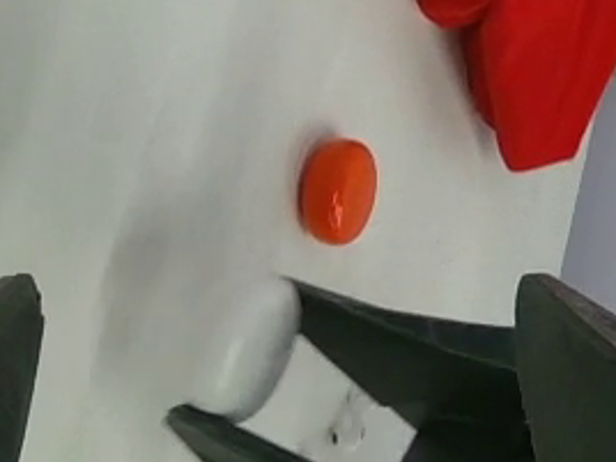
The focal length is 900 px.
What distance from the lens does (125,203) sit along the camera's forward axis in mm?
292

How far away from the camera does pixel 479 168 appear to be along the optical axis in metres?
0.628

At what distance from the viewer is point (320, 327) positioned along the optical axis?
0.985 feet

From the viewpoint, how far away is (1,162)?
24.1cm

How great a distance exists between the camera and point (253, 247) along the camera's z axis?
0.372 m

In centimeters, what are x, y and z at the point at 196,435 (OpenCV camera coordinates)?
(-3.3, 5.9, 26.6)

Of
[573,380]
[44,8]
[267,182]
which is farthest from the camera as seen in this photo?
[267,182]

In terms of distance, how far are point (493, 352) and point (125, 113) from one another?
135 mm

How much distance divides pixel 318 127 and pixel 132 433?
159 mm

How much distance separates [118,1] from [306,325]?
12.1 centimetres

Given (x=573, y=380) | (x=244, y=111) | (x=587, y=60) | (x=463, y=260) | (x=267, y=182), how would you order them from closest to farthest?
(x=573, y=380) < (x=244, y=111) < (x=267, y=182) < (x=587, y=60) < (x=463, y=260)

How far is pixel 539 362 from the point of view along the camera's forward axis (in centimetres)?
13.4

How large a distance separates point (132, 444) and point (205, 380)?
2.90 inches

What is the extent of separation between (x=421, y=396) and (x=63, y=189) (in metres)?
0.134

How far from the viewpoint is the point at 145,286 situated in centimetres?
31.1

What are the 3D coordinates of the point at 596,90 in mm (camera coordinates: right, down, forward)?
(200, -98, 621)

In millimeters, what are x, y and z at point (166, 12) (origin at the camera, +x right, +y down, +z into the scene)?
(-47, -72, 292)

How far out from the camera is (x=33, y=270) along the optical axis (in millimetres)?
261

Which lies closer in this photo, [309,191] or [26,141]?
[26,141]

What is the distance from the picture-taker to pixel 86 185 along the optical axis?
0.274 metres

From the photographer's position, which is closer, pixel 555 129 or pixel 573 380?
pixel 573 380

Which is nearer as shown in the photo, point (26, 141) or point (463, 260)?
point (26, 141)

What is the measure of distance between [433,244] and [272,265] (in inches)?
8.04
